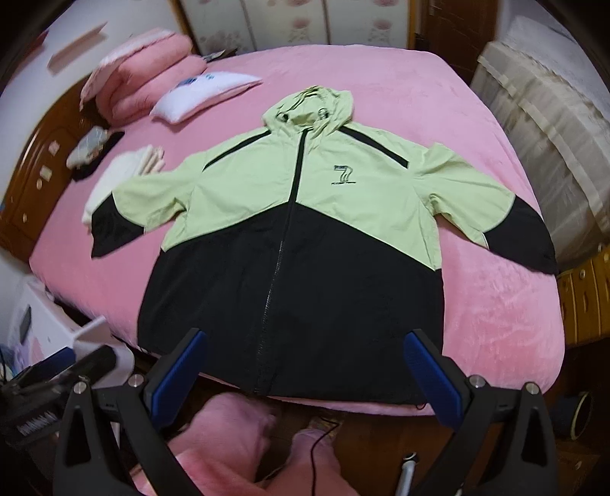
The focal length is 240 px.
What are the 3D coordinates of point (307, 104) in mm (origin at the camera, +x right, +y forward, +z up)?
(6, 584, 469)

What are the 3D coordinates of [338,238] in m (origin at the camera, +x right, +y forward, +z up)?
(0.058, 0.400, 0.040)

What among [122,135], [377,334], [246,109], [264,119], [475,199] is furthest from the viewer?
[122,135]

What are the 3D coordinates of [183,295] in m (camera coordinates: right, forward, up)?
(-0.230, 0.396, -0.064)

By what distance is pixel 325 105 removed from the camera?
56.0 centimetres

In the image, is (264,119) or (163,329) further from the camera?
(264,119)

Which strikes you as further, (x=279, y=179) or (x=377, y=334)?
(x=279, y=179)

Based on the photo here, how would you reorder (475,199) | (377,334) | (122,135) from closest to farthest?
1. (377,334)
2. (475,199)
3. (122,135)

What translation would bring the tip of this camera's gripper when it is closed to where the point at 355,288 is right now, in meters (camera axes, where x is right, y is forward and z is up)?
(0.078, 0.229, -0.005)

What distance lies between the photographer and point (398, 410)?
0.990ft

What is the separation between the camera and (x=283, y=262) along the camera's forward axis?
39.6 cm

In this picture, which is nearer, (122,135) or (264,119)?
(264,119)

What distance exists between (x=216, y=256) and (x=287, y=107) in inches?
19.41

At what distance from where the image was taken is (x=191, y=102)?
0.65 metres

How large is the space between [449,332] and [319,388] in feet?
0.73

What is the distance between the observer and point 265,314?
1.184ft

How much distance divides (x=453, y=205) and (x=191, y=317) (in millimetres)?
530

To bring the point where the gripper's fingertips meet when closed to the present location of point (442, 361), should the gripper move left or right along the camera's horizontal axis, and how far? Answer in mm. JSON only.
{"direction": "right", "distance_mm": 58}

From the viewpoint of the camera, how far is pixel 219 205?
46.3 centimetres

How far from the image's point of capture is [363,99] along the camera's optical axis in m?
0.61

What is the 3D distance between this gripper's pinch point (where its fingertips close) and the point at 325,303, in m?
0.23

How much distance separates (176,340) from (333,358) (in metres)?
0.28

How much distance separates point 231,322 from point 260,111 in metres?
0.66

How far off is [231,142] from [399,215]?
0.48m

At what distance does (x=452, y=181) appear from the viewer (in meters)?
0.41

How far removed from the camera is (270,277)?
0.39 m

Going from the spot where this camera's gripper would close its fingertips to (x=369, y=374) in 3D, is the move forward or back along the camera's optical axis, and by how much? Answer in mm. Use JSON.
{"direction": "forward", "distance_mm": 179}
